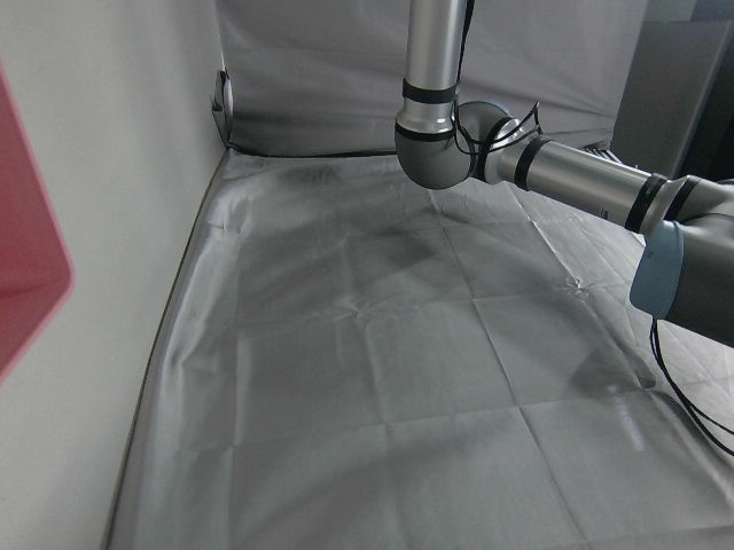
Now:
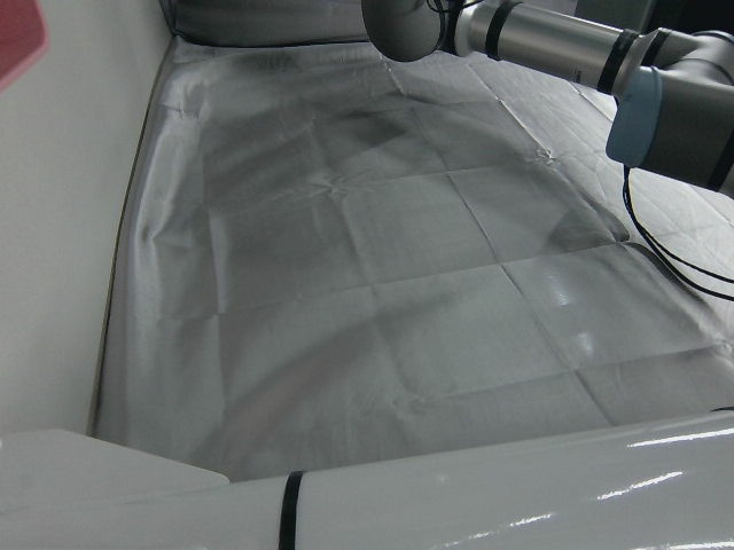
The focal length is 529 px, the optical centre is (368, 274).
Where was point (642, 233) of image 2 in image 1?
[670, 380]
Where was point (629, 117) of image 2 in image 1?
[650, 272]
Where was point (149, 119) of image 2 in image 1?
[194, 237]
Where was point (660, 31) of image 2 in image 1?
[688, 179]
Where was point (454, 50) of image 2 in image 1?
[484, 178]
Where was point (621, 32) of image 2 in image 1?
[648, 176]
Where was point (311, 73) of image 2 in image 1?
[350, 187]
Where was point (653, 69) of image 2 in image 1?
[675, 224]
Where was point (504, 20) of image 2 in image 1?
[533, 155]
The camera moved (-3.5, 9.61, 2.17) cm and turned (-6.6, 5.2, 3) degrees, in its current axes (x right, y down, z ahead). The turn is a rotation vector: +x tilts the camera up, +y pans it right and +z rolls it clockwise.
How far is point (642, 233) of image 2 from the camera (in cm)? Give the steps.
In image 1: (670, 380)
Lens distortion: small
With the camera's turn undone = (670, 380) rotated by (6.6, -5.2, -3) degrees = (609, 301)
Disparity in y = 301 - 233 = 68 px
Pixels from centre = 301 - 274 = 27 px
Depth = (focal length · move down - pixels from centre · move ahead) / disparity = (529 · 9.61 - 27 · 2.17) / 68 = (5083.69 - 58.59) / 68 = 5025.1 / 68 = 73.9 cm
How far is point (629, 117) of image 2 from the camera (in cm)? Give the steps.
In image 1: (650, 272)
Lens distortion: small
With the camera's turn undone = (650, 272) rotated by (6.6, -5.2, -3) degrees = (591, 199)
Disparity in y = 199 - 117 = 82 px
Pixels from centre = 199 - 274 = -75 px
Depth = (focal length · move down - pixels from centre · move ahead) / disparity = (529 · 9.61 - (-75) · 2.17) / 82 = (5083.69 - (-162.75)) / 82 = 5246.44 / 82 = 64.0 cm
